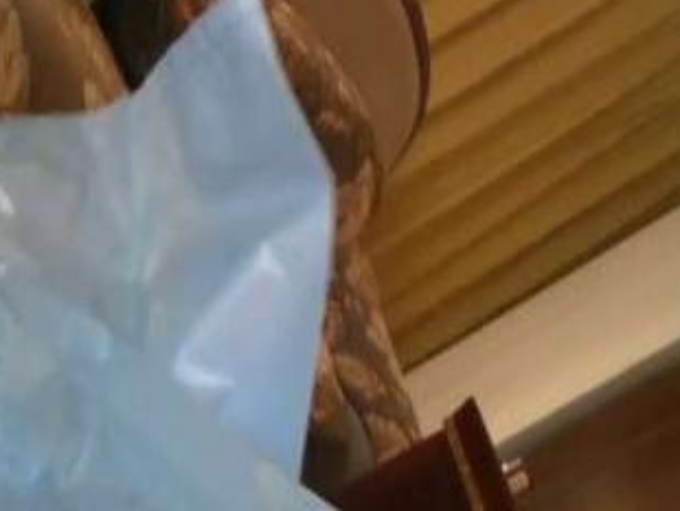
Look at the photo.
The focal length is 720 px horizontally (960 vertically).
Input: For the point at <367, 55> and the point at <571, 84>, whose distance to the camera is larger?
Output: point at <571, 84>
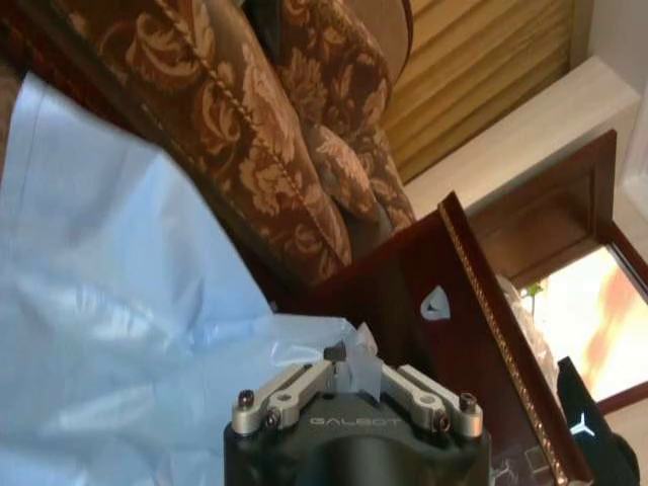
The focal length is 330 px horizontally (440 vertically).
Input: For the point at <333, 151> and the point at <469, 252>, whose distance to the camera is larger?
Output: point at <333, 151>
